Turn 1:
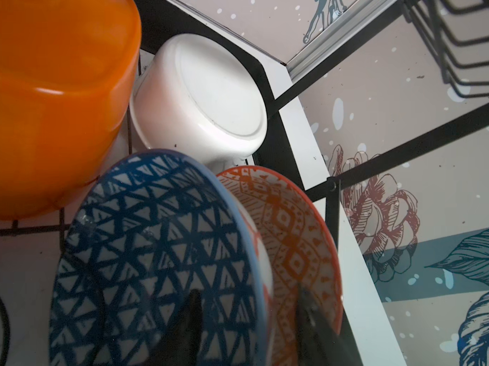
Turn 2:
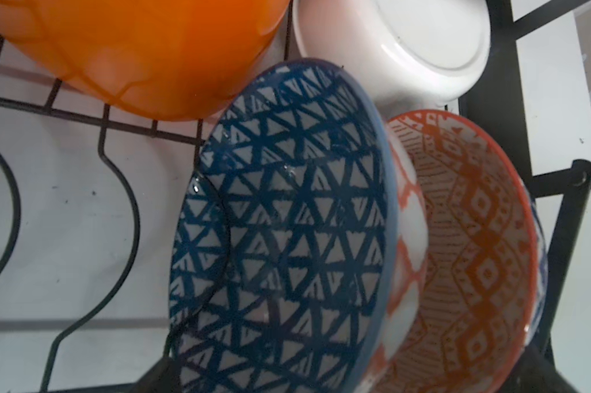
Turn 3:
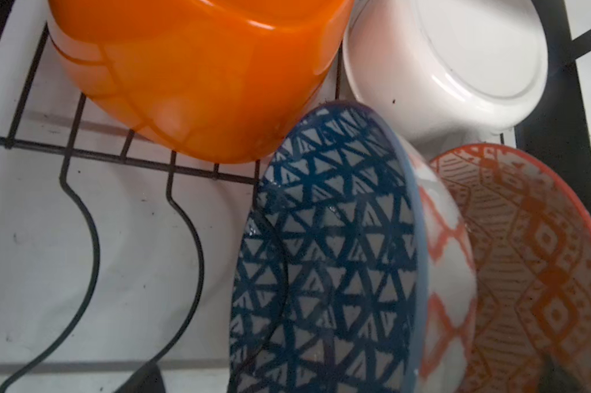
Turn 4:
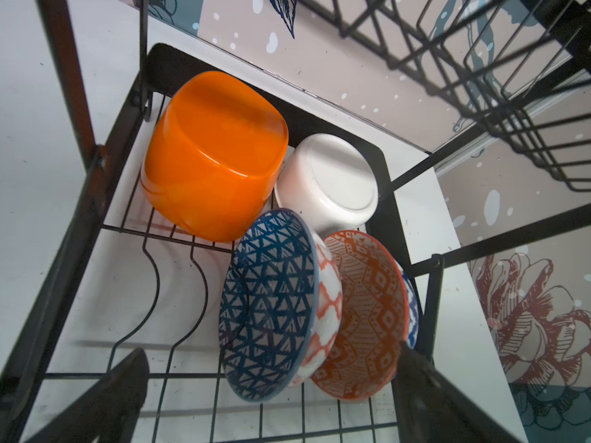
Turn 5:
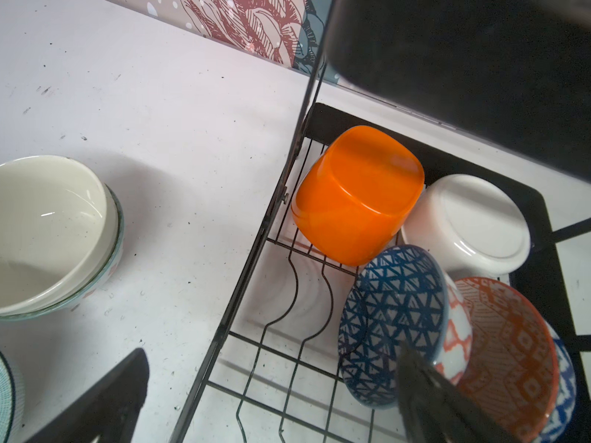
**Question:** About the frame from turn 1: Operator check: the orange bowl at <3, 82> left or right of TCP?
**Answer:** left

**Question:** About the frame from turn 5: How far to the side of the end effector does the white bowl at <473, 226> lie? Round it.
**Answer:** 19 centimetres to the right

